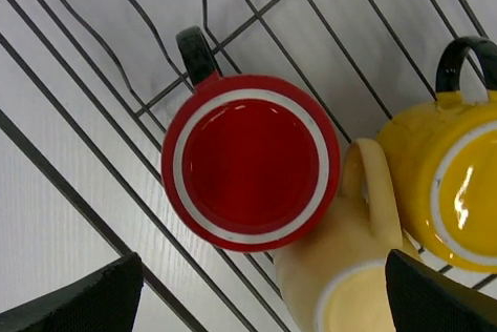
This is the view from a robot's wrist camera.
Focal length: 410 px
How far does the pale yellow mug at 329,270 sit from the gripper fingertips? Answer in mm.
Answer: 45 millimeters
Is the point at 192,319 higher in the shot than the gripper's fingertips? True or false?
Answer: False
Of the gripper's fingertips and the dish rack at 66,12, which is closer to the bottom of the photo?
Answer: The gripper's fingertips
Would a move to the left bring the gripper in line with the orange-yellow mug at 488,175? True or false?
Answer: False
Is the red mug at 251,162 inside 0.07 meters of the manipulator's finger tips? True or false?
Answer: True
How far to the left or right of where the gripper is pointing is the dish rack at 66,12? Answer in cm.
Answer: 12.8 centimeters to the left
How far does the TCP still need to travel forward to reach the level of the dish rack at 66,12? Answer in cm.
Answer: 18.9 centimeters
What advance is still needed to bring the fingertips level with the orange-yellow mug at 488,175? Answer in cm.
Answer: 5.1 centimeters
